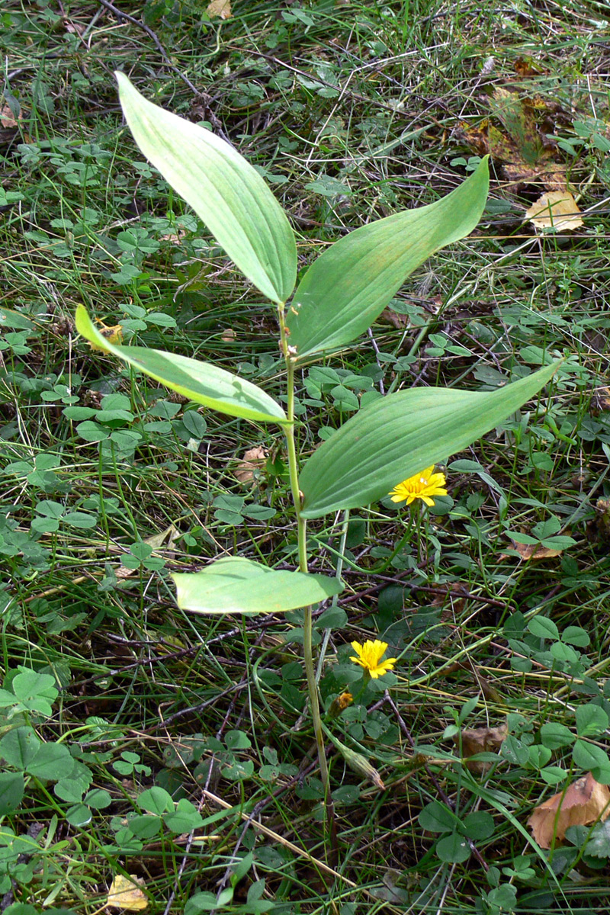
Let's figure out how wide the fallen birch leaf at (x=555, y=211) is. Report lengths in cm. 3.0
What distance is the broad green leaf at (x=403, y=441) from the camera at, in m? 0.447
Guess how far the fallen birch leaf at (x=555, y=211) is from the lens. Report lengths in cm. 83.2
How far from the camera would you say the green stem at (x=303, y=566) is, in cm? 46.7
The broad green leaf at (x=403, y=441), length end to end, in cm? 11.6
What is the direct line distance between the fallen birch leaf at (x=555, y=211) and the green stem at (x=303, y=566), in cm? 47.0
